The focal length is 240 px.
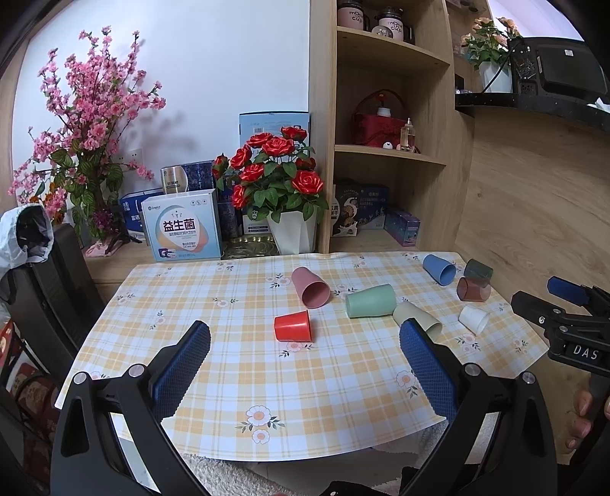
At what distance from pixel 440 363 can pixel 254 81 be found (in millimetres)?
1046

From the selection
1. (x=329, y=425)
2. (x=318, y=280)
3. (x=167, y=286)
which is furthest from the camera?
(x=167, y=286)

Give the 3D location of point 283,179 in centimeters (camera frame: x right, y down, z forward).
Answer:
(-5.5, -20.0, 61.8)

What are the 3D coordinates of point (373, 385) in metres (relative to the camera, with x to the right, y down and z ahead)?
(0.125, 0.234, 0.357)

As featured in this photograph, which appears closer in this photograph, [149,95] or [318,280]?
[318,280]

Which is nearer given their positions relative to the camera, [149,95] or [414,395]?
[414,395]

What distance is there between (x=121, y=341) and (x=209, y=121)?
0.870 metres

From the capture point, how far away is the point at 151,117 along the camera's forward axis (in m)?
0.755

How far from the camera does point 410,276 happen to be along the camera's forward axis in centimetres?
67.2

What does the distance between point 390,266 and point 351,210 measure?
0.303 metres

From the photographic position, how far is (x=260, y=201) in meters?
0.575

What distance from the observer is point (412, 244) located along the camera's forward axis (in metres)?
0.901

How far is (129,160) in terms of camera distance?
822 millimetres

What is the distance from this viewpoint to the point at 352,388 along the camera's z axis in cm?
35.3

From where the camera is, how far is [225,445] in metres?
0.249

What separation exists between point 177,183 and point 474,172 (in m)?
1.094

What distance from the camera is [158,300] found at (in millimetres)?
539

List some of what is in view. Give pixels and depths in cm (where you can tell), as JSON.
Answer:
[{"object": "black chair", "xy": [50, 289]}, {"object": "pink cup", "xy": [311, 286]}, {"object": "dark green translucent cup", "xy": [478, 269], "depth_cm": 61.2}, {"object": "checked tablecloth", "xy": [228, 366], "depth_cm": 38.8}, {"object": "brown translucent cup", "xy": [473, 289], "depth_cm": 52.6}, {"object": "beige cup", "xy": [419, 317]}]
